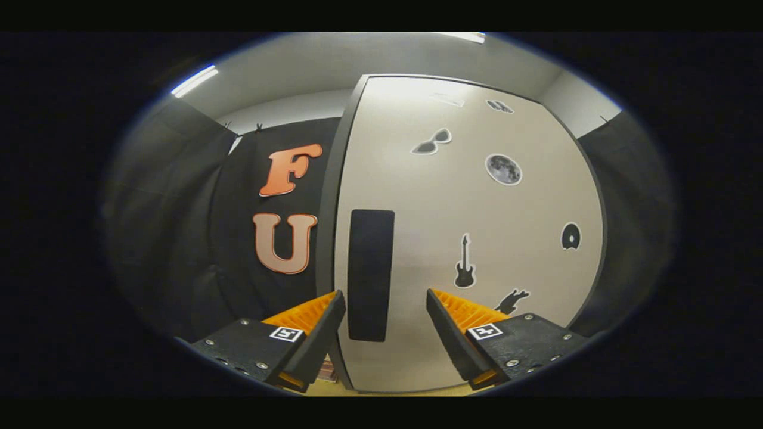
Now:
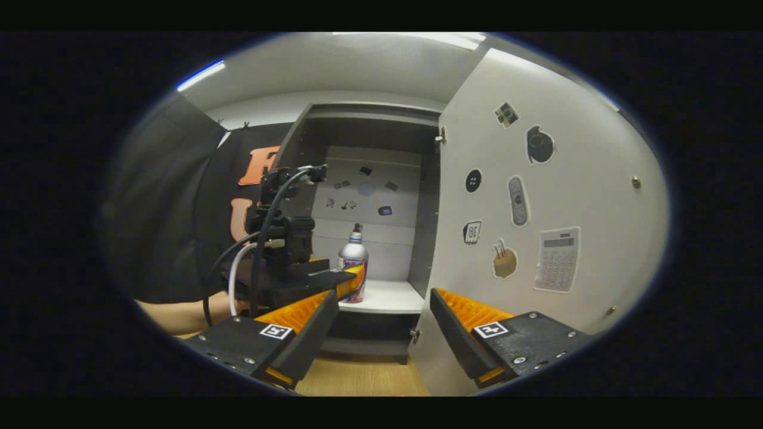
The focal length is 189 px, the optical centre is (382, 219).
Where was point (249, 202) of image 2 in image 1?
[276, 218]
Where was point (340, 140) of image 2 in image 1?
hidden
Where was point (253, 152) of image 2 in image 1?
[272, 156]
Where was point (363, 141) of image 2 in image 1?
hidden
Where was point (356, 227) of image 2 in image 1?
hidden
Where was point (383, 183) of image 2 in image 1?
hidden
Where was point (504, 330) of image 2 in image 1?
on the gripper
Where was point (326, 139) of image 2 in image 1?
hidden
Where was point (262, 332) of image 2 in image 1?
on the gripper
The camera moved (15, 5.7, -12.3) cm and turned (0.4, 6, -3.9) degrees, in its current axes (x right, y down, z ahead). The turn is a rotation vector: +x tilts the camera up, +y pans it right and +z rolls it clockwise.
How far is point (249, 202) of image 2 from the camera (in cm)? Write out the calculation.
Match in image 1: (276, 218)
Lens distortion: too large to triangulate
Depth: about 71.5 cm
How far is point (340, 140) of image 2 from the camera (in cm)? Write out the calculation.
Match in image 1: hidden, so can't triangulate
Depth: about 63.9 cm
